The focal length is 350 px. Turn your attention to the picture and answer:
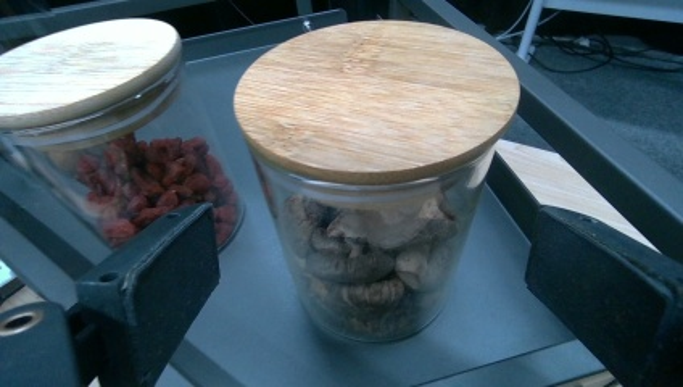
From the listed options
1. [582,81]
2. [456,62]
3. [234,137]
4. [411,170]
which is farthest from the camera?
[582,81]

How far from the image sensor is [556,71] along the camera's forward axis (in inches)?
60.42

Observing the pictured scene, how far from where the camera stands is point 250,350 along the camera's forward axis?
0.131 m

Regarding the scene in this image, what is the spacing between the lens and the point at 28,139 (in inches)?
3.97

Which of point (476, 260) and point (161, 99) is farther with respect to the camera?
point (476, 260)

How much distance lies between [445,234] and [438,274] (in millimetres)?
22

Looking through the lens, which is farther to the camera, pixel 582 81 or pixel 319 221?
pixel 582 81

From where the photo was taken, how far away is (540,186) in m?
0.334

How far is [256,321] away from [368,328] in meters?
0.047

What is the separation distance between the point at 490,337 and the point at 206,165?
12.7 centimetres

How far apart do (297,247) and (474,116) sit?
0.186ft

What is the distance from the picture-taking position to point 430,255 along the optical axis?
9.5cm

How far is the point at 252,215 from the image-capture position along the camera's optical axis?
0.578 ft

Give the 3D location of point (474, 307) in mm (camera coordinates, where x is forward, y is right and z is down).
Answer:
(135, 52, 44)

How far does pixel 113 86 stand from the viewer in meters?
0.100

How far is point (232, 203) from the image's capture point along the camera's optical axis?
6.47 inches

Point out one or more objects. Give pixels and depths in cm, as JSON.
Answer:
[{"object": "grey tray", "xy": [500, 266], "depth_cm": 14.5}, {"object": "red-berry jar", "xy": [105, 145], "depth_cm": 10.8}]

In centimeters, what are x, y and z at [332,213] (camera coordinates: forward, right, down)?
(7.8, -0.2, 0.5)
